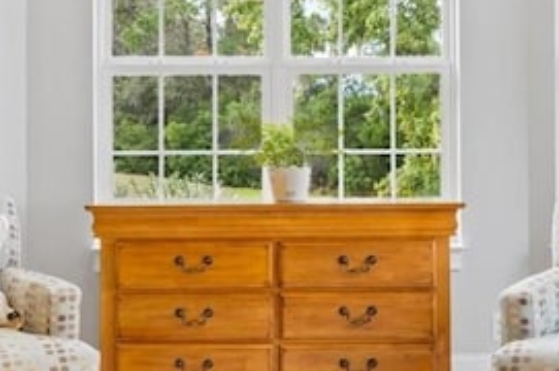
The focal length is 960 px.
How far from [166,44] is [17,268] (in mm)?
1271

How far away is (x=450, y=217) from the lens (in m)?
3.34

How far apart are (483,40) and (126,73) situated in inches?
57.0

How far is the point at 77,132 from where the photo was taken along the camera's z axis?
12.6 ft

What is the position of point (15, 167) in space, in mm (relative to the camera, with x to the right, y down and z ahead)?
(-1041, -71, 3802)

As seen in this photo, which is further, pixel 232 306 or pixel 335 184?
pixel 335 184

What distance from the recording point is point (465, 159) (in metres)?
3.87

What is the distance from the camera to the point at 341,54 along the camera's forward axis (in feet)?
12.9

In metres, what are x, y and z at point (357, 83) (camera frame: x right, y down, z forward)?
(0.32, -0.42, 3.94)

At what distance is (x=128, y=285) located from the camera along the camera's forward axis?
333 centimetres

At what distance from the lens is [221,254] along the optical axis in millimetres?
3348

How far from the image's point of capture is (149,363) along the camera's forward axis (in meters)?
3.34

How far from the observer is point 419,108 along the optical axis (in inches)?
155

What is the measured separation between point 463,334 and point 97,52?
73.2 inches

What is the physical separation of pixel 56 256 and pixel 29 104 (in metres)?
0.62

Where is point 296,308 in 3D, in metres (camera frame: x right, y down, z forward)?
(0.06, 0.42, 3.35)

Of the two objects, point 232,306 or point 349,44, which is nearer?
point 232,306

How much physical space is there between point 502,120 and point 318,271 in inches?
42.3

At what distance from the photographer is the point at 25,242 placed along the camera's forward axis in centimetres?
384

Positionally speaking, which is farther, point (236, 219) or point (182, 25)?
point (182, 25)

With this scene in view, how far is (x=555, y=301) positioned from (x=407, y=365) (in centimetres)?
71
